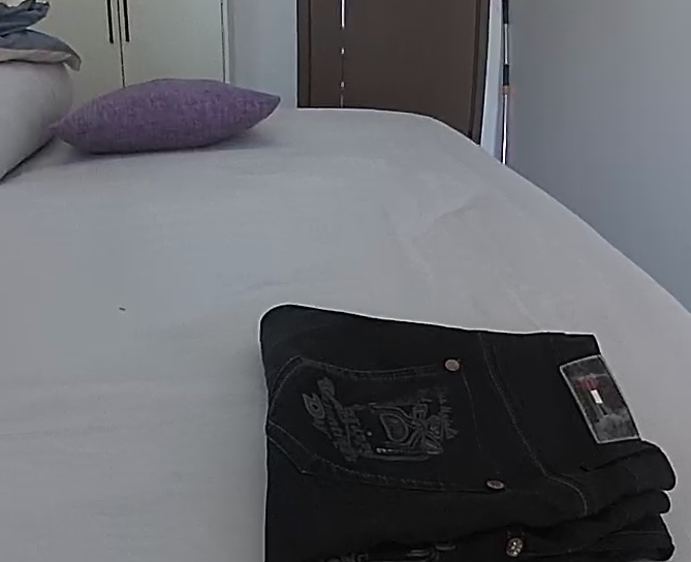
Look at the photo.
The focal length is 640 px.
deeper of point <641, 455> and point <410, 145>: point <410, 145>
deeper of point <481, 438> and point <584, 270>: point <584, 270>
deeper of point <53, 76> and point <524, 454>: point <53, 76>
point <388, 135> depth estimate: 52.9 inches
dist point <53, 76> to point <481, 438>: 49.0 inches
